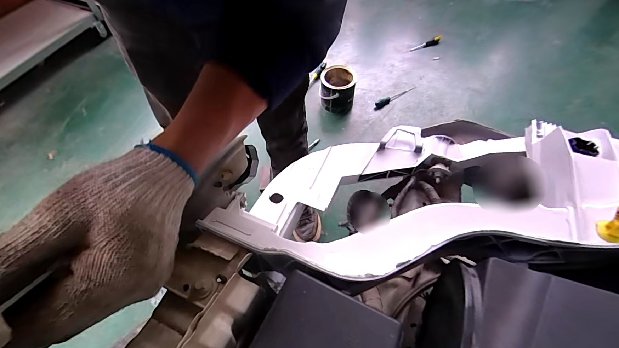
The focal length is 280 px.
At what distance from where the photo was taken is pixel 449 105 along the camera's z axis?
1.308 meters

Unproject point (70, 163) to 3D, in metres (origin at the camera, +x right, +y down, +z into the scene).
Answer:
(-1.076, -0.047, 1.263)

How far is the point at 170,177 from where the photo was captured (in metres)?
0.200

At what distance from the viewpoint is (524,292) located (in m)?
0.211

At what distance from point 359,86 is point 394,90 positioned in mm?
172

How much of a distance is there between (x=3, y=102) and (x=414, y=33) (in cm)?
216.8

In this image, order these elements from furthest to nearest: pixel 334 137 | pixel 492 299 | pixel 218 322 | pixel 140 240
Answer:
pixel 334 137 → pixel 218 322 → pixel 492 299 → pixel 140 240

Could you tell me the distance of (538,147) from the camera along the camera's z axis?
1.192 feet

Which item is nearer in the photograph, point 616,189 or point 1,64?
point 616,189

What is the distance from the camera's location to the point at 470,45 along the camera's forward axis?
5.052 ft

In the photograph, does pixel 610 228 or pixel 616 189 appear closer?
pixel 610 228

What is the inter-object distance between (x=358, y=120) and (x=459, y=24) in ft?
3.124

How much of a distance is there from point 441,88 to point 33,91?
2062mm

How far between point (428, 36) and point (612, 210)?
1599 mm

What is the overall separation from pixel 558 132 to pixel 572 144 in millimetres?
28

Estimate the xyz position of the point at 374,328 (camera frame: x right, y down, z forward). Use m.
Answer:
(0.050, 0.119, 0.217)

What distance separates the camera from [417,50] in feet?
4.988

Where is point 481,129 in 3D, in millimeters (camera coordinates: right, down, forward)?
(323, -83, 527)

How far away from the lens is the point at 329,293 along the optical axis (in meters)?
0.230

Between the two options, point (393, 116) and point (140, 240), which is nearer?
point (140, 240)

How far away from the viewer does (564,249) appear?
0.263m

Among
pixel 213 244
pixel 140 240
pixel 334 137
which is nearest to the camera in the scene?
pixel 140 240

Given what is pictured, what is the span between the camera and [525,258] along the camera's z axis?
28.4 centimetres
